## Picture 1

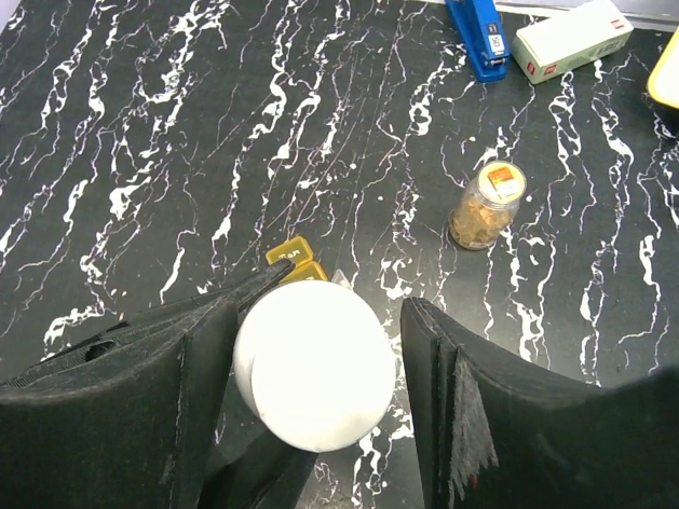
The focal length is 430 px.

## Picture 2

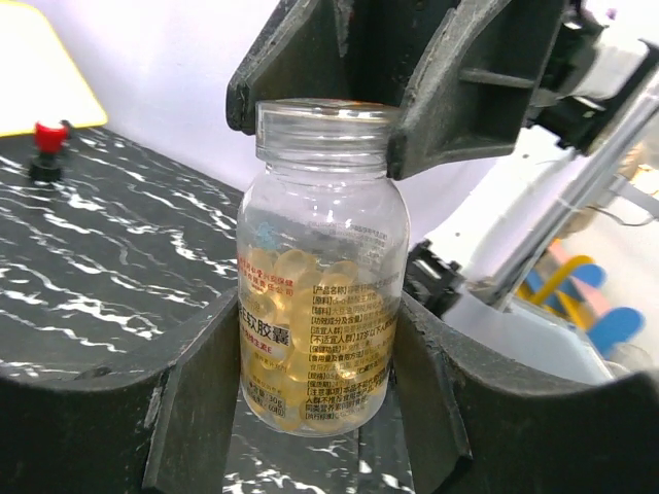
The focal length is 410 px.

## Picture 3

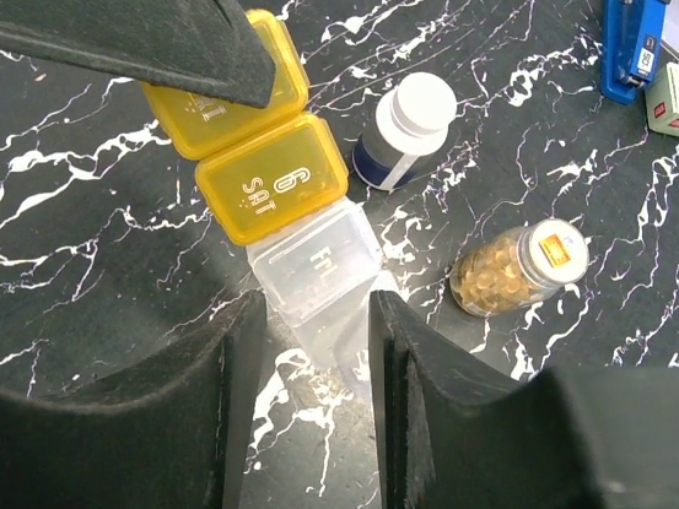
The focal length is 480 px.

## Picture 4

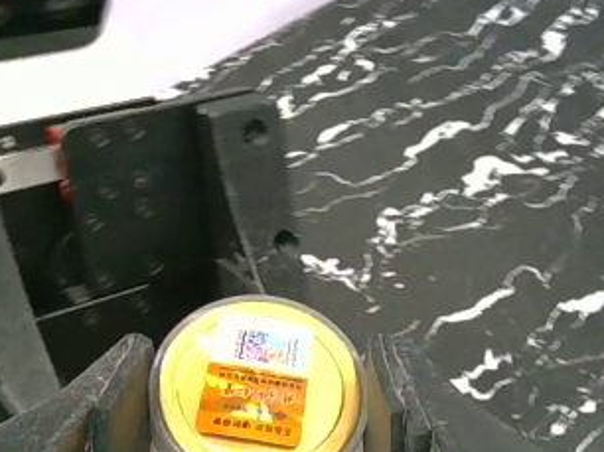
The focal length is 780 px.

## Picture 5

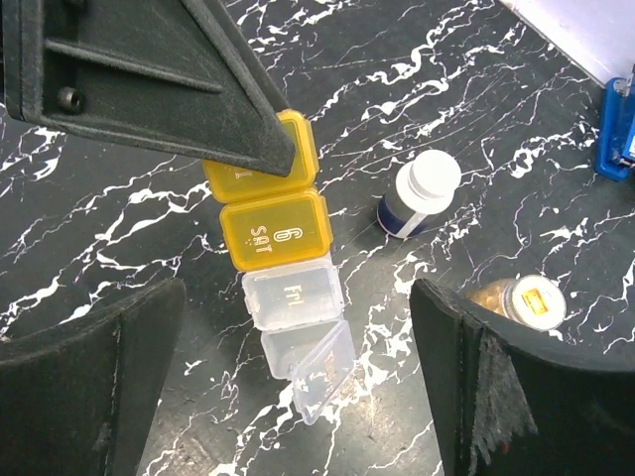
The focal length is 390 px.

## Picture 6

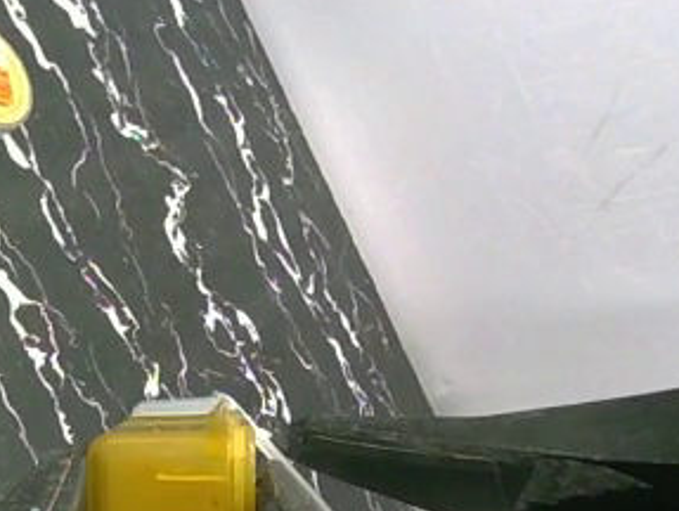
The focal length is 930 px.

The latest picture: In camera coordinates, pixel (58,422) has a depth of 39.9 cm.
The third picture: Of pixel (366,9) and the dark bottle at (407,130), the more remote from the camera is pixel (366,9).
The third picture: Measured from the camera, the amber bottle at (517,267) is 28.8 cm away.
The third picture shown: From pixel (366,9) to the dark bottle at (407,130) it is 17.8 cm.
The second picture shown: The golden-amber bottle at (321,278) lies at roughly 10.2 cm from the camera.
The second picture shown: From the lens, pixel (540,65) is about 13.3 cm away.
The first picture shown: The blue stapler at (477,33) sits 48.1 cm from the camera.
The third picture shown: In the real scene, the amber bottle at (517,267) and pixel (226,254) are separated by 18.6 cm, point to point.
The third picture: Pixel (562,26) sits 46.3 cm from the camera.
